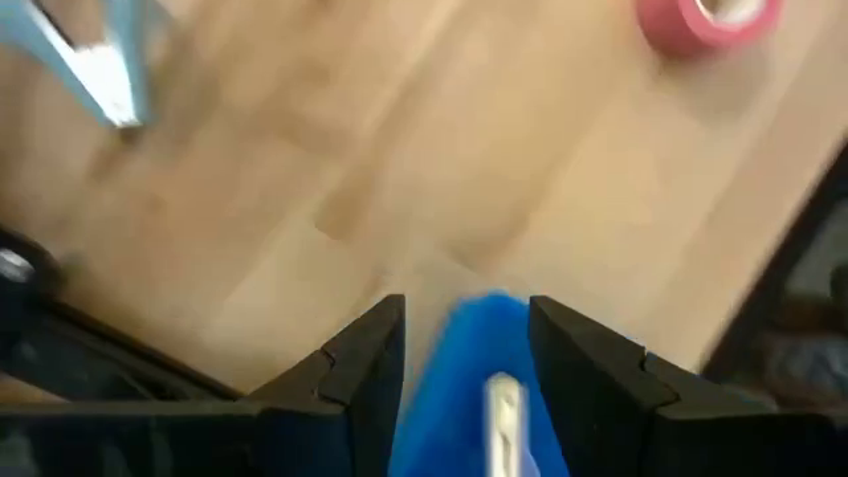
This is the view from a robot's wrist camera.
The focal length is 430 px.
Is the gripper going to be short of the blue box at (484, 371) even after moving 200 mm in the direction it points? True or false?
false
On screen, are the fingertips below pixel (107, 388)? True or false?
False.
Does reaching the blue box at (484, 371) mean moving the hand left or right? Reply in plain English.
With respect to the fingers, the blue box at (484, 371) is located on the right.
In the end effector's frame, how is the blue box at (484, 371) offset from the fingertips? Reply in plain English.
In the gripper frame, the offset from the fingertips to the blue box at (484, 371) is 18 mm right, 79 mm down and 84 mm forward.
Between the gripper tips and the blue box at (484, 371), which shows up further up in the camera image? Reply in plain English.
In the camera image, the gripper tips appear further up.
